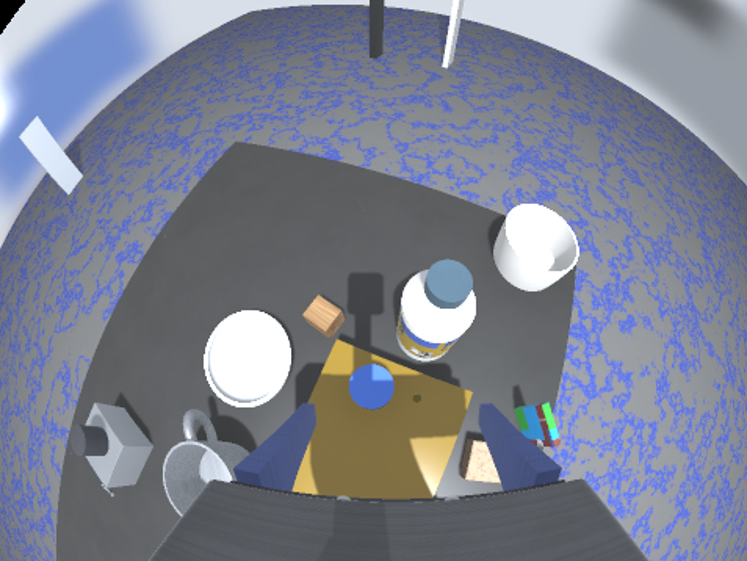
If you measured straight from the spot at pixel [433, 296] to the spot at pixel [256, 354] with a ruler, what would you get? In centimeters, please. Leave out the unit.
20

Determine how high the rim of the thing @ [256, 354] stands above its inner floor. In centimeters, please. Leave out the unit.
1

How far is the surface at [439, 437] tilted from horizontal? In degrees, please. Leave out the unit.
0

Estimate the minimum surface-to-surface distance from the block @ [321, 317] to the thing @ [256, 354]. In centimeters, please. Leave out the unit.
2

